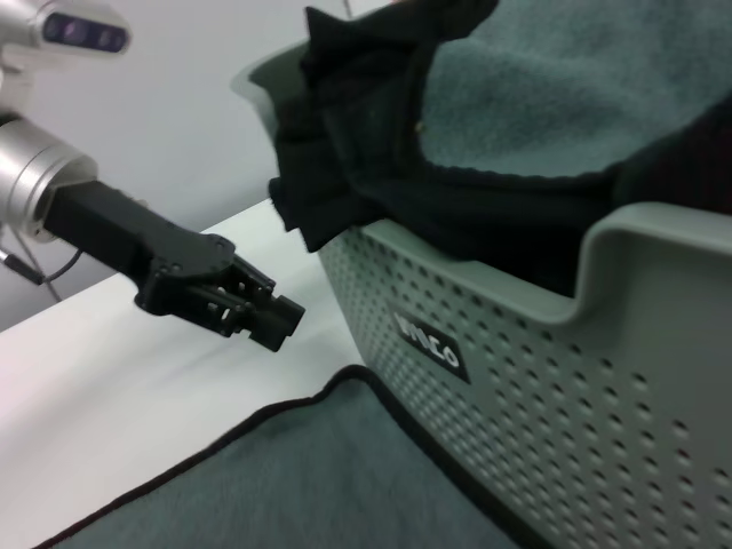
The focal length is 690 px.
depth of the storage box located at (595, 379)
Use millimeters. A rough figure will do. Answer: About 195 mm.
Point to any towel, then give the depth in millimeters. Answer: (308, 479), 378 mm
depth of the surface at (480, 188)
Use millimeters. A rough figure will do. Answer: About 219 mm.
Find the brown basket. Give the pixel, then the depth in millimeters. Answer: I can't spot any brown basket.
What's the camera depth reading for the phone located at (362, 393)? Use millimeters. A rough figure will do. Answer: I can't tell, because I don't see any phone.
